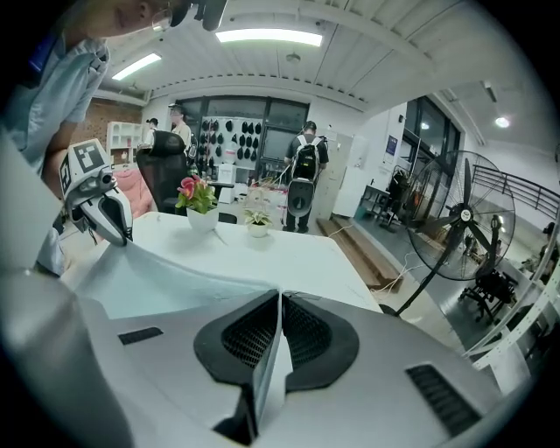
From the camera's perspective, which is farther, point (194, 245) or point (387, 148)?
point (387, 148)

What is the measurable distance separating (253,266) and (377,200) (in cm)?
357.8

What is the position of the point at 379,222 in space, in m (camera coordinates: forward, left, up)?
(2.740, -2.347, 0.087)

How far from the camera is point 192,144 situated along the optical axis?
142.5 cm

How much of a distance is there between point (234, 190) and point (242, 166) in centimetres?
64.1

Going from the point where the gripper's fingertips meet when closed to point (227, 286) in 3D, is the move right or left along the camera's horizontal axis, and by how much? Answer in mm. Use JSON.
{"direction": "left", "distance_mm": 89}

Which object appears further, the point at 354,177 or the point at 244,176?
the point at 244,176

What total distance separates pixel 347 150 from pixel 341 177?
522mm

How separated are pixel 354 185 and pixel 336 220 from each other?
31.58 inches

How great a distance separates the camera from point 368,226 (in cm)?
236.7

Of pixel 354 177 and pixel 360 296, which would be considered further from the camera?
pixel 354 177

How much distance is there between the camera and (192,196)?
28.0cm

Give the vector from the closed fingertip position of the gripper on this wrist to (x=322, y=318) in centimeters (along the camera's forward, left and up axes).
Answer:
(-4.3, -3.0, 0.2)

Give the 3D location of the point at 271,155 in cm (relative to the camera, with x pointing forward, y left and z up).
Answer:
(288.9, 22.0, 167.2)

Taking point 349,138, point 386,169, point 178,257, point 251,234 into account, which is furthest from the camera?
point 386,169

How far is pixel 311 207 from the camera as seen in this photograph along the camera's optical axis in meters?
2.616

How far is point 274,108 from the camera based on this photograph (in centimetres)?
244.2

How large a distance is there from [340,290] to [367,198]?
3243 mm

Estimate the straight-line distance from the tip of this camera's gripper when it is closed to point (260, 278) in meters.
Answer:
0.155

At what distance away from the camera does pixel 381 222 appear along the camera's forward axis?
2.734 metres

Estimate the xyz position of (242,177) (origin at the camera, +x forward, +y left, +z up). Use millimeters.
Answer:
(3101, 947, 1219)

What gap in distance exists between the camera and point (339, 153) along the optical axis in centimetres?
217.6

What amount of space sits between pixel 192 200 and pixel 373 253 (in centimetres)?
200.4

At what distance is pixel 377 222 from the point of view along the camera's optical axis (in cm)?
273.0

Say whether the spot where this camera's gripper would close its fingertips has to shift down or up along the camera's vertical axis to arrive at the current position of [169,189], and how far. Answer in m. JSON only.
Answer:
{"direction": "up", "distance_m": 0.322}

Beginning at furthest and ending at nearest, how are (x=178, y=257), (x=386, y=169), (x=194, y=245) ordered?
(x=386, y=169) → (x=194, y=245) → (x=178, y=257)

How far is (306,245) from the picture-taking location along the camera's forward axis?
1.299 ft
